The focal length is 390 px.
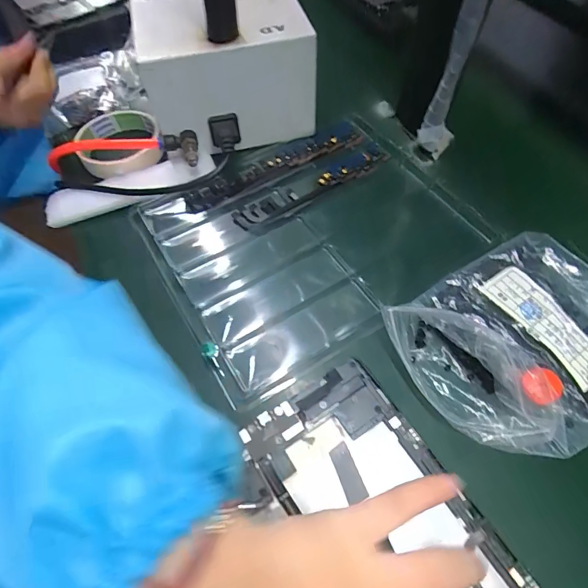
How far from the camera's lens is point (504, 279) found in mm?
307

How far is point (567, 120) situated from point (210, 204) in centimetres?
87.6

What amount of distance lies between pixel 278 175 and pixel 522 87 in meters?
0.73

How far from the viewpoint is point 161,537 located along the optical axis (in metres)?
0.13

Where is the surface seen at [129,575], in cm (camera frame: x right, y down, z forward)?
(-5.2, 8.9, 12.4)

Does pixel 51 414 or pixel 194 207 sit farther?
pixel 194 207

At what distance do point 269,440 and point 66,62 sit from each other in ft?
1.85

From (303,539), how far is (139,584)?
0.06 meters

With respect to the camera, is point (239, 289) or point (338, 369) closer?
point (338, 369)

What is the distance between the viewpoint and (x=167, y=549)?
129 mm

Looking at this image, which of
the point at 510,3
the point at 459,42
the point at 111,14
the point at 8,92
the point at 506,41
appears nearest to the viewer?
the point at 459,42

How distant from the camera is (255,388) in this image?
0.28m

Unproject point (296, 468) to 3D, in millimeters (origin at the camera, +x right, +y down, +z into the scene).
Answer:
(1, 103, 232)

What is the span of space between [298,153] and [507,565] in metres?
0.37

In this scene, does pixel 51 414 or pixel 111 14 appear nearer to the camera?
pixel 51 414

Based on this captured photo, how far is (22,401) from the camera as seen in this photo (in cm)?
14.4

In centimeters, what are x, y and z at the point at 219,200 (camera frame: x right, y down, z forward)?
(-7.1, -8.9, 37.3)

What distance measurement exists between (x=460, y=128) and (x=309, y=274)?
2.498ft

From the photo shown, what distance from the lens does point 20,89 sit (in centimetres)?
38.4

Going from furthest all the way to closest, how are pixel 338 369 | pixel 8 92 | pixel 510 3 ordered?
pixel 510 3
pixel 8 92
pixel 338 369

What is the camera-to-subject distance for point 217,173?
0.37m

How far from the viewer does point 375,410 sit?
0.25 m

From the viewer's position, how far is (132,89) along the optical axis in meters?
0.47
